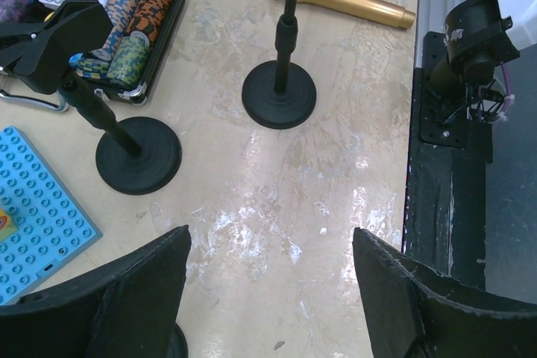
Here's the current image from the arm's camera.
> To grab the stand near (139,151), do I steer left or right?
Left.
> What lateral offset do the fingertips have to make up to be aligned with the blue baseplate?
Left 34.1 cm.
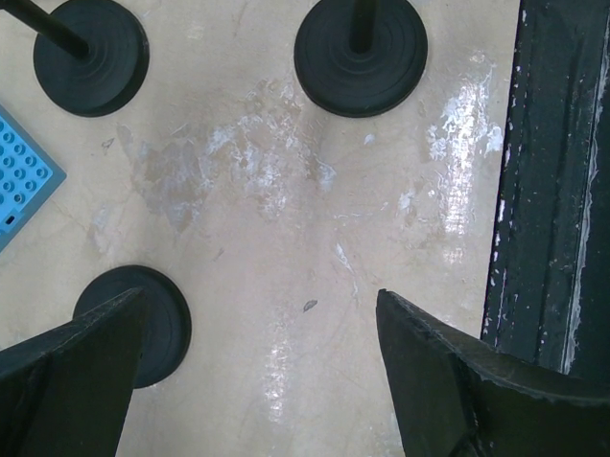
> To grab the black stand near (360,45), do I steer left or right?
Right.
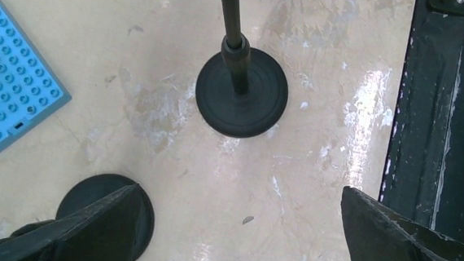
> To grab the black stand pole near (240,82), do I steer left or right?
Left.
